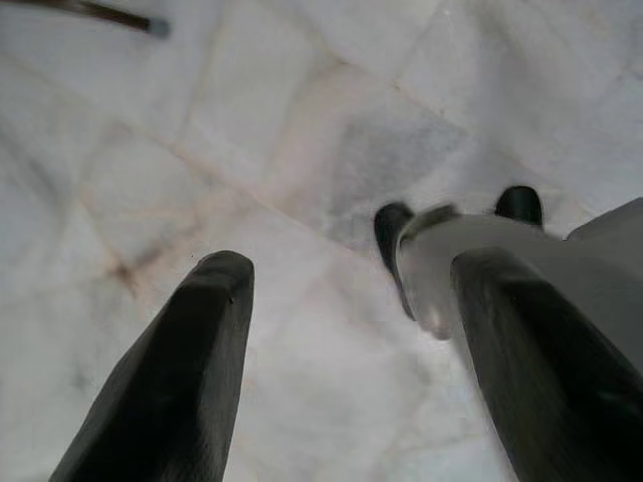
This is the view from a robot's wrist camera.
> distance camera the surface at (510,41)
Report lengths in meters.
Around 0.590 meters.
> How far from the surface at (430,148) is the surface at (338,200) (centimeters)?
roughly 15.9 centimeters
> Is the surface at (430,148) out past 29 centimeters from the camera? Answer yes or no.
yes
